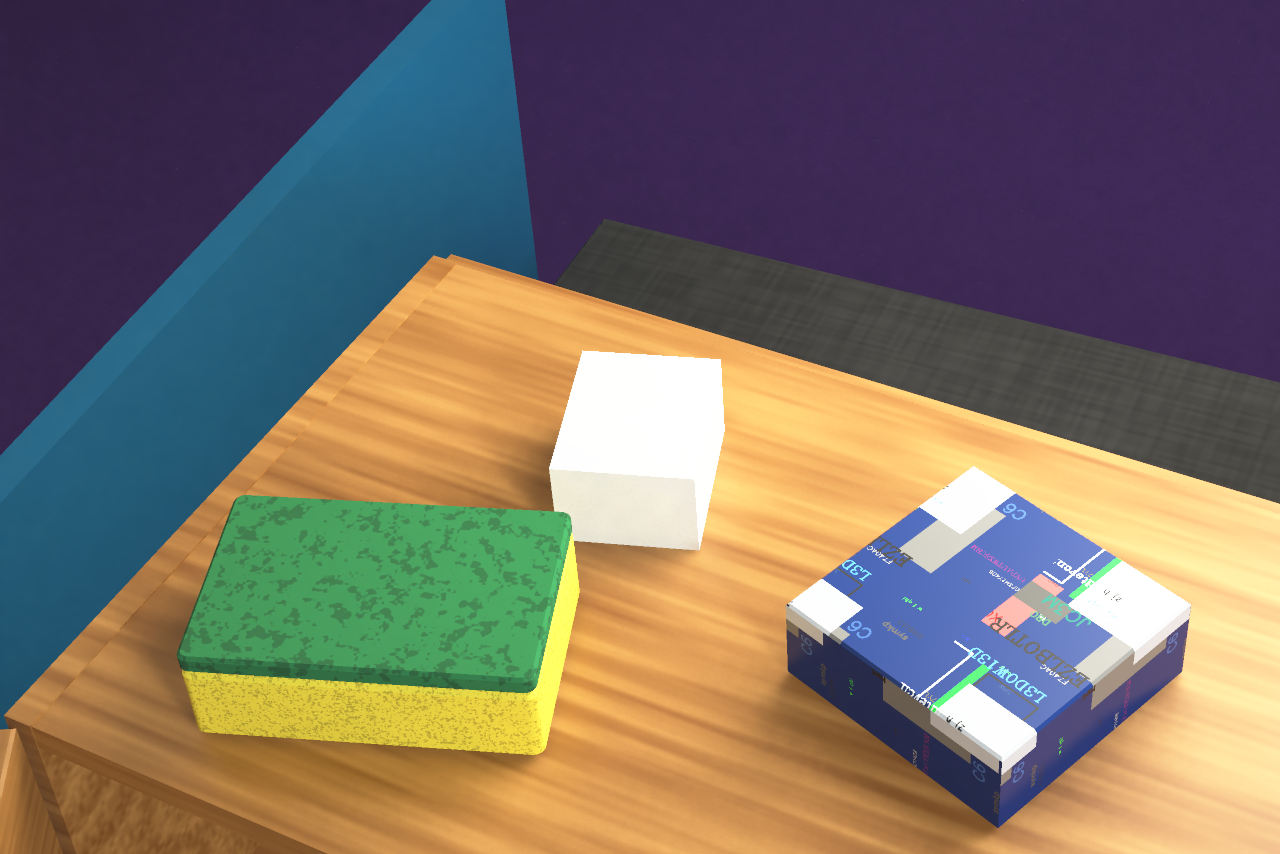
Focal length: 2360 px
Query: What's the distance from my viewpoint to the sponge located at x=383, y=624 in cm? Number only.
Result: 63.1
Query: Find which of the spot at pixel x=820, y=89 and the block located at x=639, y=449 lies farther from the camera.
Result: spot at pixel x=820, y=89
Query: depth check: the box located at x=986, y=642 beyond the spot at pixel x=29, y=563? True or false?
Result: False.
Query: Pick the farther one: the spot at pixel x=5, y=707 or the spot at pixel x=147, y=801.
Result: spot at pixel x=5, y=707
